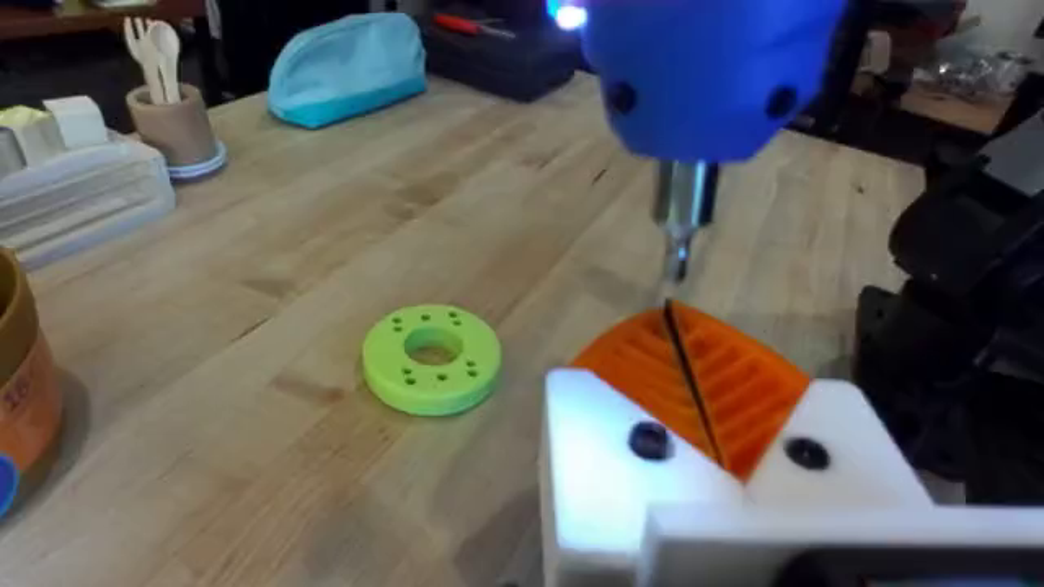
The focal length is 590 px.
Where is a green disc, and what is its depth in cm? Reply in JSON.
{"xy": [429, 344], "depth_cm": 40.5}
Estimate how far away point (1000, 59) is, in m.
1.465
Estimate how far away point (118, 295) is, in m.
0.412
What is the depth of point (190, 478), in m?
0.310
